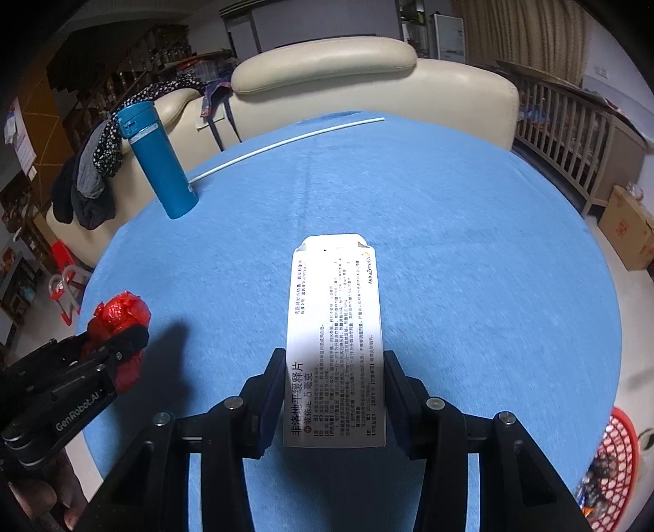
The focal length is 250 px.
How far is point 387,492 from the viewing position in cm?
11.8

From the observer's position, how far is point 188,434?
6.4 centimetres

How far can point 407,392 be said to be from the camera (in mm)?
84

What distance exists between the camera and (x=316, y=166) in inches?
15.37

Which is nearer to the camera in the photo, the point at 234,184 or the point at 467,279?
the point at 467,279

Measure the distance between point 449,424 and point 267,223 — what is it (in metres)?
0.295

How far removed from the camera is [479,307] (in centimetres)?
18.8

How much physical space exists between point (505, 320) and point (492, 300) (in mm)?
23

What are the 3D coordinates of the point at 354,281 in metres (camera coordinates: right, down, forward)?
(0.012, -0.004, 0.127)

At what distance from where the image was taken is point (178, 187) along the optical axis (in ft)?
1.131

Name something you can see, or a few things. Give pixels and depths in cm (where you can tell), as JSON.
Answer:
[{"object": "red mesh basket", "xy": [622, 461]}, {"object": "flat white cardboard medicine box", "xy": [335, 319], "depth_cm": 11.9}]

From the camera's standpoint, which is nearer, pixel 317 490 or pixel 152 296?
pixel 317 490

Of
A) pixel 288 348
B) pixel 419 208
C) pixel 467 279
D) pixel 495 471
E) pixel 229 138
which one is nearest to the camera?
pixel 495 471

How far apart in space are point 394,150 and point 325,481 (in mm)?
474

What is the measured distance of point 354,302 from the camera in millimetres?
122

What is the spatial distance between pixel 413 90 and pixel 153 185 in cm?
67.0

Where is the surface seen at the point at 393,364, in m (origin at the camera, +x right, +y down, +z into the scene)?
(0.027, 0.033, 0.103)

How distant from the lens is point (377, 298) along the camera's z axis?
122 mm
